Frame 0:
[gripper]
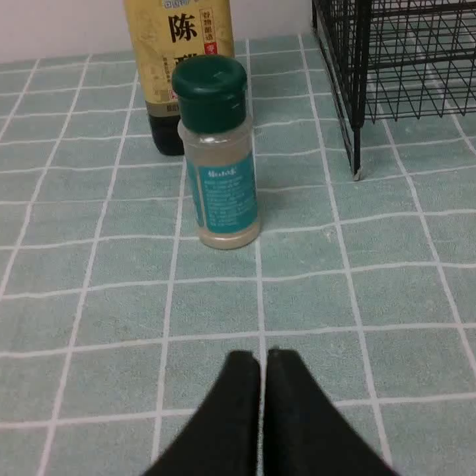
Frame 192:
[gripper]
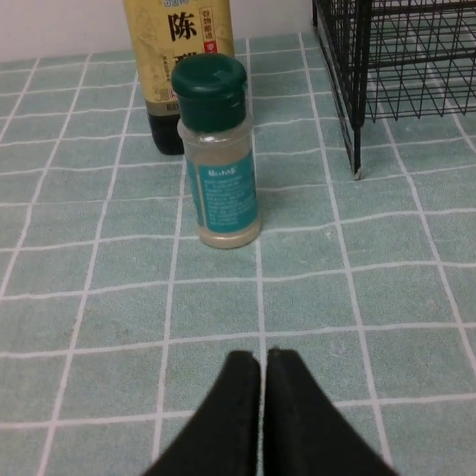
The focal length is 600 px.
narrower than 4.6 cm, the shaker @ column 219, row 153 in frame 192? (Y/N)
Y
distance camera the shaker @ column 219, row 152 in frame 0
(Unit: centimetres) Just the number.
29.9
